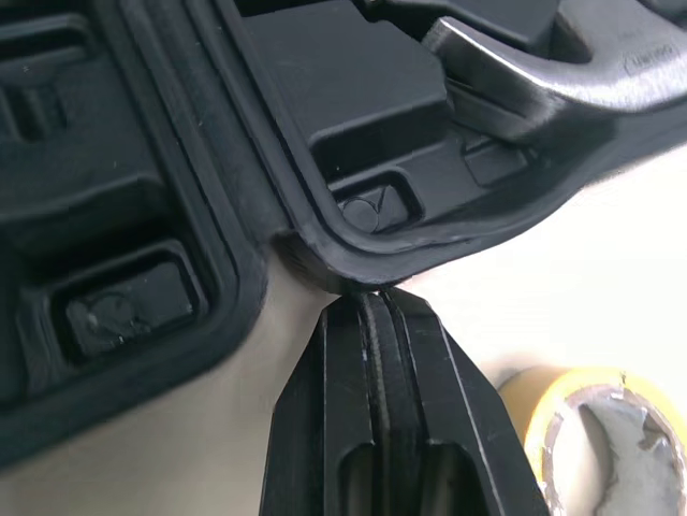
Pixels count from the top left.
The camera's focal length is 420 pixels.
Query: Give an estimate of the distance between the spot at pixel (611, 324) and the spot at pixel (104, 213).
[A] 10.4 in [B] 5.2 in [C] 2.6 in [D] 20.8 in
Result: [B]
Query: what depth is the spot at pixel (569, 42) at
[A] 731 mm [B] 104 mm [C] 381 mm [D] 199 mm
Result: [B]
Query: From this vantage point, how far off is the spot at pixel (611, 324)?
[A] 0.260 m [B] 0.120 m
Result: [B]
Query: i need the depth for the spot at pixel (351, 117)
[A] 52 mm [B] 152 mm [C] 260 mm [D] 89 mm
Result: [D]
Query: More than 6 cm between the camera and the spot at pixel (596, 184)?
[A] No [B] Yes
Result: [B]
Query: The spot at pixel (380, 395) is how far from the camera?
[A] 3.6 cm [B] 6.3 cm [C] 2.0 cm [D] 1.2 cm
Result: [B]
